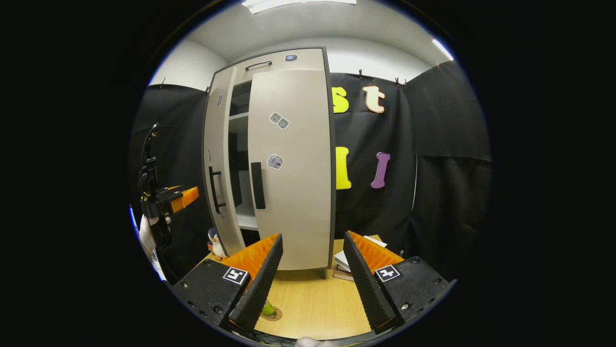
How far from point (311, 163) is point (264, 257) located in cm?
32.4

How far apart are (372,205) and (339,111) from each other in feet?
2.50

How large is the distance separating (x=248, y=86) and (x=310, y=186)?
52.4 centimetres

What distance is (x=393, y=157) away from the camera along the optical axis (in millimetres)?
861

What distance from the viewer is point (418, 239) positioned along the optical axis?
79.5 cm

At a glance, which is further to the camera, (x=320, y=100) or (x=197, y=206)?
(x=197, y=206)

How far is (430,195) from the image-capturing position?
721 mm

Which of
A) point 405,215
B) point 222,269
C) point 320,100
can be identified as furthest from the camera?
point 405,215

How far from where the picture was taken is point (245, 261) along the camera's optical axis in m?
0.09

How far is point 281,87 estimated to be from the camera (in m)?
0.33

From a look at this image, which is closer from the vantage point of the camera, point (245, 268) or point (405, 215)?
point (245, 268)

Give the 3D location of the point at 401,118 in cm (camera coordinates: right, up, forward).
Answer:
(68.0, 55.2, 77.0)

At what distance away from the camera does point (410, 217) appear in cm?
93.7

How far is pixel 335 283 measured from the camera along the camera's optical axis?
48.2 centimetres

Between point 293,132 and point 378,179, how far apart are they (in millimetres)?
752

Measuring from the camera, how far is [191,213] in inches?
25.88

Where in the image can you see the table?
(312,303)

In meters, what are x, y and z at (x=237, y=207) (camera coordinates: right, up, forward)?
(-0.347, -0.123, 0.640)
